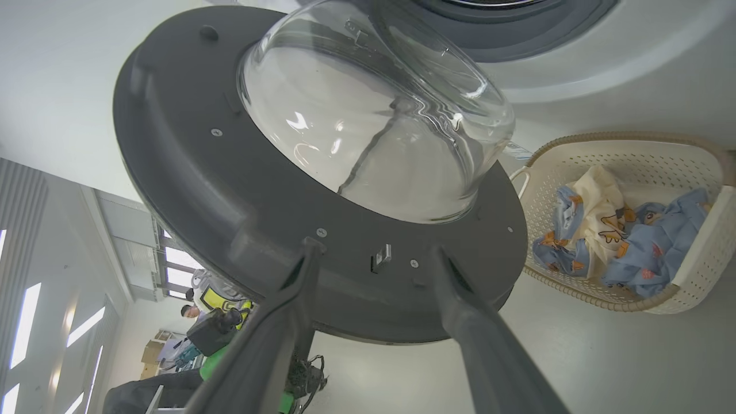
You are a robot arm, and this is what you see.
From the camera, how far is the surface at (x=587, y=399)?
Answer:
409 millimeters
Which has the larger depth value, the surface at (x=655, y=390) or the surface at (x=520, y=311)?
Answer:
the surface at (x=520, y=311)
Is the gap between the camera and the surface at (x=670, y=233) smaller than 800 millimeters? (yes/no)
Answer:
yes
